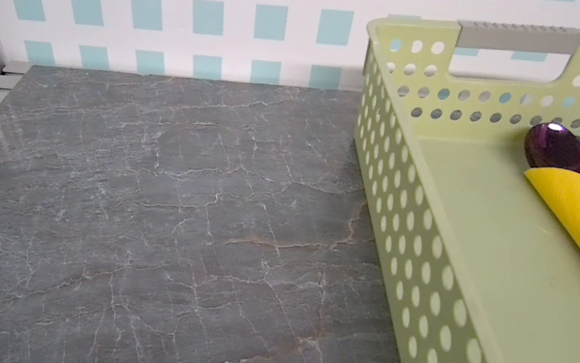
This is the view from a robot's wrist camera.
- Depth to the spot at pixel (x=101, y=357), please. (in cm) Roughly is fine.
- Depth: 20 centimetres.
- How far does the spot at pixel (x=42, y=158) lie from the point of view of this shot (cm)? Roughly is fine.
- It's roughly 30 centimetres from the lens.
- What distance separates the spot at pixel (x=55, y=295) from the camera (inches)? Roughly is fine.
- Close to 9 inches.
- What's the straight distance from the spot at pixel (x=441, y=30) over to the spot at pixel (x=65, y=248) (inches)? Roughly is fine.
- My estimate is 11 inches.
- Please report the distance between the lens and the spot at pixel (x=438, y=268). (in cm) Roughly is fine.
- Estimated at 18 centimetres.
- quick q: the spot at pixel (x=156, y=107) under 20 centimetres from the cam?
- no
